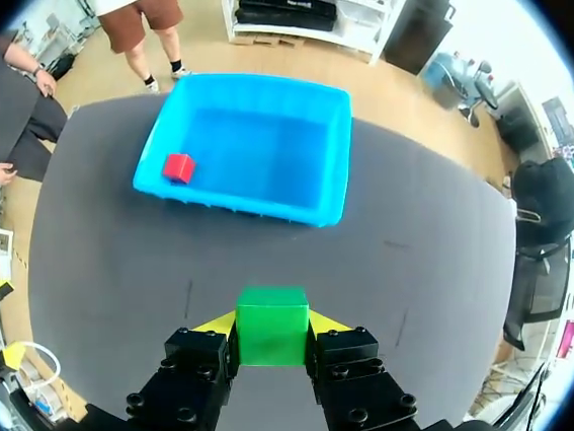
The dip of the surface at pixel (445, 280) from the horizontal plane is 0°.
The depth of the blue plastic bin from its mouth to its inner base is 72 millimetres.
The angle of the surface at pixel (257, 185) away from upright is 89°.
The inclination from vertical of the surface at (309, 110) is 4°.
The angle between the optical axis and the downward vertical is 12°.
